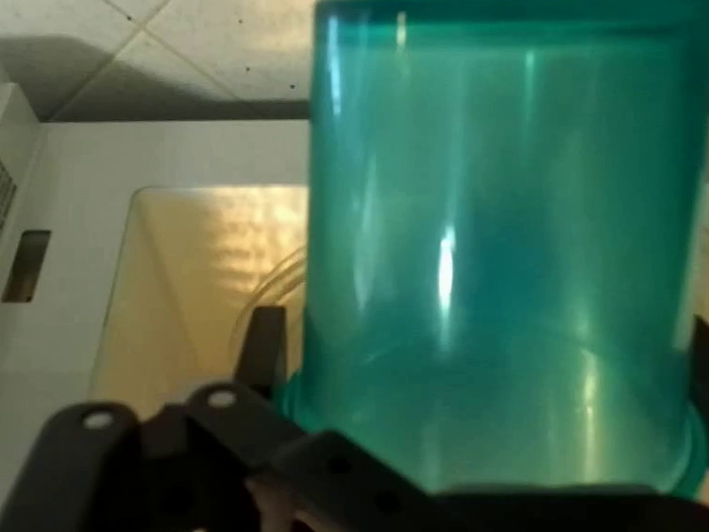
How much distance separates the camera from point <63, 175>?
approx. 9.4 in

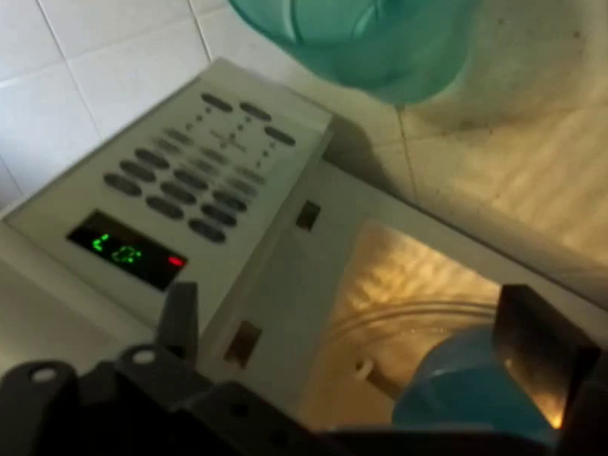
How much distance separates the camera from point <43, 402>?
approx. 3.7 in

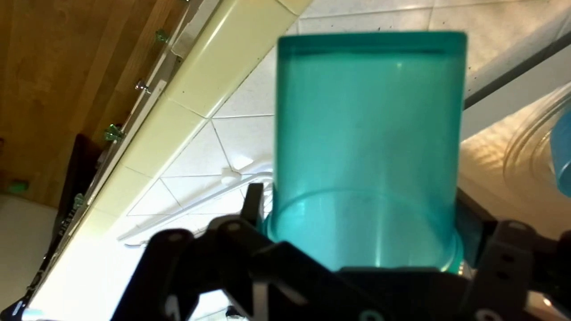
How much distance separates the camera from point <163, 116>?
approx. 14.4 in

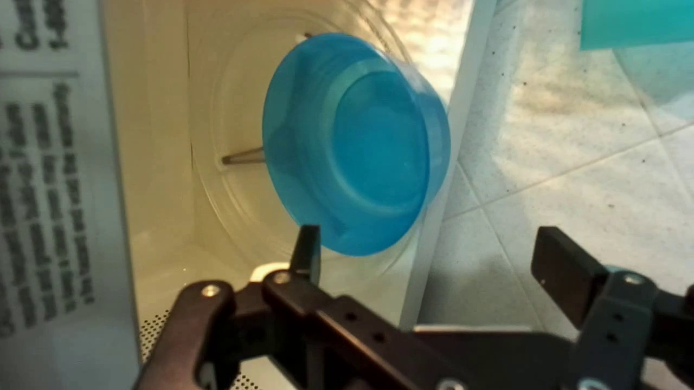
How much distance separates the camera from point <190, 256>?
approx. 16.4 in

